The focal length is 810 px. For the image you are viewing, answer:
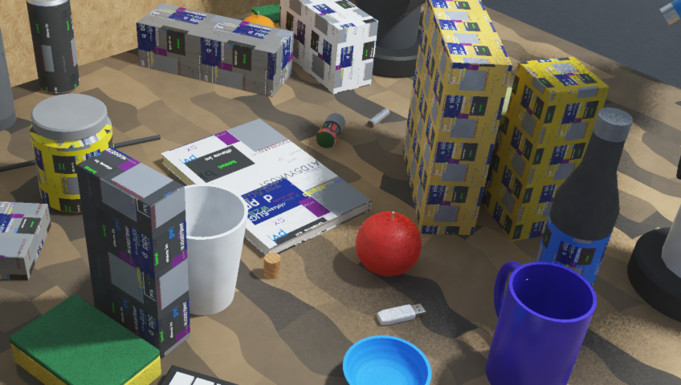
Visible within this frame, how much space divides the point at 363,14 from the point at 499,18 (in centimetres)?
38.1

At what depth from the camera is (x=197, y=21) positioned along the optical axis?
1162mm

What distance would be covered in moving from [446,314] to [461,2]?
351 millimetres

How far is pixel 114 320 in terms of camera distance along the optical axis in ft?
2.406

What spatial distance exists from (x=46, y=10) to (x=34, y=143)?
252mm

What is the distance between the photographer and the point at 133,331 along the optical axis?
29.41 inches

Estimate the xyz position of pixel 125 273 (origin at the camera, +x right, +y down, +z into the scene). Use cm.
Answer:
(-18.8, 7.1, 70.7)

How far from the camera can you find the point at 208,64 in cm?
114.5

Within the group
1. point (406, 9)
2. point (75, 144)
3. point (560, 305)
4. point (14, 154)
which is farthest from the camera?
point (406, 9)

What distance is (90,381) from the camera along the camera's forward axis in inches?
26.60

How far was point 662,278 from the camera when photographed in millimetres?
839

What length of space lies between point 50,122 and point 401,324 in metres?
0.418

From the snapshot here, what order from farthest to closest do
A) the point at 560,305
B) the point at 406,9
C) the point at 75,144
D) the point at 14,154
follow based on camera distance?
the point at 406,9 > the point at 14,154 > the point at 75,144 > the point at 560,305

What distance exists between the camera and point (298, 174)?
3.183 feet

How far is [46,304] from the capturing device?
785mm

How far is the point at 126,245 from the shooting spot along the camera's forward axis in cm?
68.4

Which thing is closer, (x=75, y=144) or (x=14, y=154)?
(x=75, y=144)

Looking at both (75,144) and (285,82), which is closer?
(75,144)

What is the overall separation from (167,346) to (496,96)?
40.3 centimetres

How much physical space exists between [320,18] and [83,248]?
48.0cm

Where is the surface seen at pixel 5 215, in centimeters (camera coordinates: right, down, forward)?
(-34.7, 2.4, 83.9)

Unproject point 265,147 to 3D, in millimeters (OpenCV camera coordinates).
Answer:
(-94, -57, 1012)
